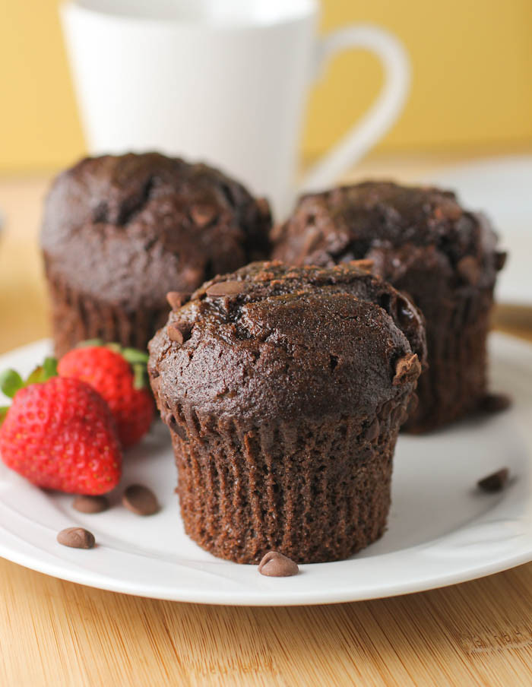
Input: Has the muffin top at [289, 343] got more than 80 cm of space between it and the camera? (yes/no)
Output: No
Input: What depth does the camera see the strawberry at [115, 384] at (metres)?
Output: About 0.365 m
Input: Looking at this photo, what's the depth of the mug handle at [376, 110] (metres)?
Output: About 0.541 m
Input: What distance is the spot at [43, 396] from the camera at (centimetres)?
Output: About 34.0 cm
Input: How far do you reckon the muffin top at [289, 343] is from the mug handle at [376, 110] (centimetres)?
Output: About 25.5 cm
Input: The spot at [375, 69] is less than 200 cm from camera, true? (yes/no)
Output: Yes
